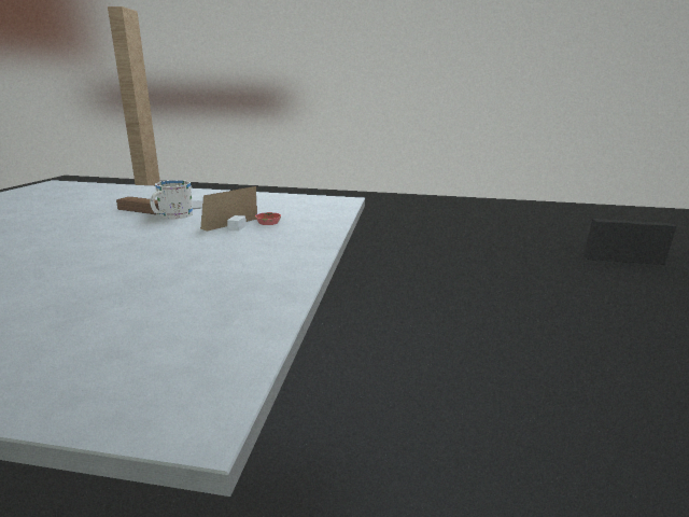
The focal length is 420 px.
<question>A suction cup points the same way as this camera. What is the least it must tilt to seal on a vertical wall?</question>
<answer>21°.</answer>
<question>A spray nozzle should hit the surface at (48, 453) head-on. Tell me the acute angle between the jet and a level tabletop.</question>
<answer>0°.</answer>
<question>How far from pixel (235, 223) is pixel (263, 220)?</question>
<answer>7 centimeters.</answer>
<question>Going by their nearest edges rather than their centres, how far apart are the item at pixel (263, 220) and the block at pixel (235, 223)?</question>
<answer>3 centimeters.</answer>
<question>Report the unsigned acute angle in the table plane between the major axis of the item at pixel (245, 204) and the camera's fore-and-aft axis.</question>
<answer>41°.</answer>
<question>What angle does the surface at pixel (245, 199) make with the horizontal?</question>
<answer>90°.</answer>
